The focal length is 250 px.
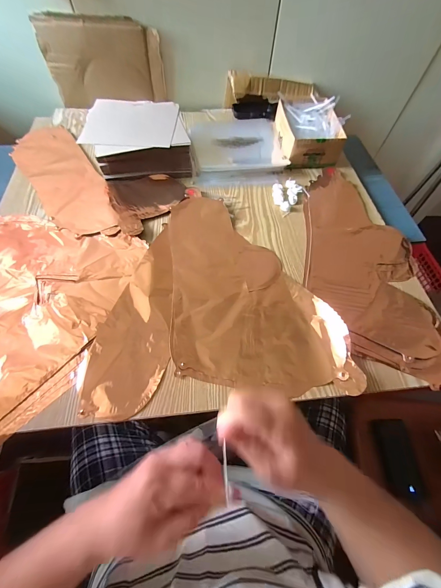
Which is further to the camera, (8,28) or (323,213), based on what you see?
(8,28)

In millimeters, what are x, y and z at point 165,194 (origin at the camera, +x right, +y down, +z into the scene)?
(-121, -219, 561)

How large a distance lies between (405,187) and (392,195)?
28.09 inches

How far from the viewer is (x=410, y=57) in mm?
763

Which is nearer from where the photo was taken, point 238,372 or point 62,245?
point 238,372

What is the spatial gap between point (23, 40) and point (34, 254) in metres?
0.942

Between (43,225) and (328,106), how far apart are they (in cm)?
72.5

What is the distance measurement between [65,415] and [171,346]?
164 mm

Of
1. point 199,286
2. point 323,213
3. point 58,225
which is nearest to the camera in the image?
point 199,286

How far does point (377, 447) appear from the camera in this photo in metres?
0.633

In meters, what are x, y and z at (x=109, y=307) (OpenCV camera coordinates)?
(-0.183, 0.023, 0.419)

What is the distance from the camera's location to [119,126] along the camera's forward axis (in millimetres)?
571

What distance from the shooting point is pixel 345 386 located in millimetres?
361

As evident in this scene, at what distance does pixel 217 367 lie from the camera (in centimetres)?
37.7

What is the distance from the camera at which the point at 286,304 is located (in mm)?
434

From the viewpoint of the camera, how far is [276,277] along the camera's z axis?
0.464 meters

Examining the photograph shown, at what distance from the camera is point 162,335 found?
1.299 ft

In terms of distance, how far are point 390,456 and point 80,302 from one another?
0.772 m

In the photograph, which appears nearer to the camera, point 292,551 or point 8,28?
point 292,551

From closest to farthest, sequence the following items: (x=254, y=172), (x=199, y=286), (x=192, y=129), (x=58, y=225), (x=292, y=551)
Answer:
(x=292, y=551) < (x=199, y=286) < (x=58, y=225) < (x=254, y=172) < (x=192, y=129)

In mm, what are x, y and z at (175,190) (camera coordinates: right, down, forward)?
(-101, -231, 568)

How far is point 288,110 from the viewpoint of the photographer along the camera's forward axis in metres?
0.647

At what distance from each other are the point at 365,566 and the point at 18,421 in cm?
43.0
